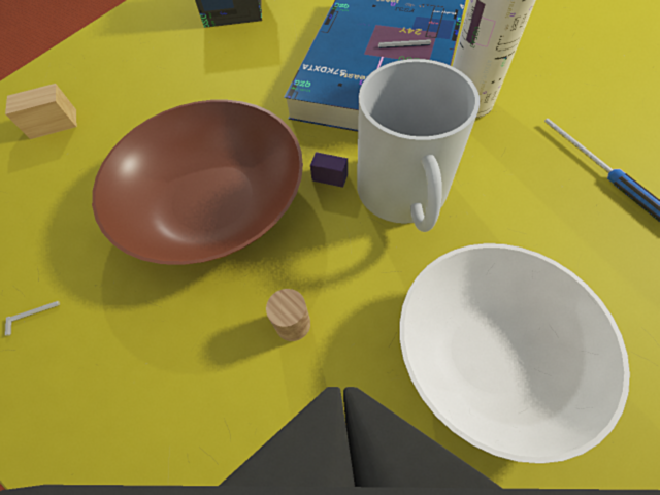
i need the depth for the screwdriver seen at <619, 178> around 35.1 centimetres
is the block seen at <329, 169> nearer to camera compared to the mug seen at <401, 158> no
what depth is the can seen at <490, 44> at around 33.6 centimetres
